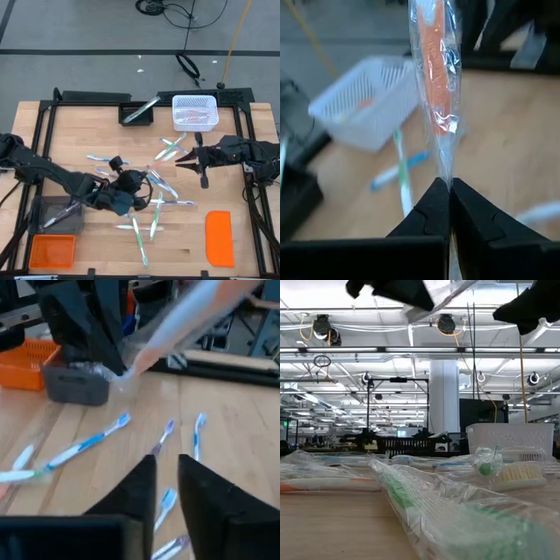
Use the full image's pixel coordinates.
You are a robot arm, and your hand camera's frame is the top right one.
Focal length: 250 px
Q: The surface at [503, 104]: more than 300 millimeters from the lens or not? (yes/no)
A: yes
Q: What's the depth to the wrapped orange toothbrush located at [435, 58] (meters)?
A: roughly 0.113 meters
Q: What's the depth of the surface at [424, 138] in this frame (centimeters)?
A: roughly 46.0 centimeters
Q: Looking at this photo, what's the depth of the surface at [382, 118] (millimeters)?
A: roughly 446 millimeters
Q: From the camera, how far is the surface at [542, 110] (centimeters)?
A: roughly 42.7 centimeters
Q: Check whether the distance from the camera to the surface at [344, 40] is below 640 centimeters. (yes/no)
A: yes
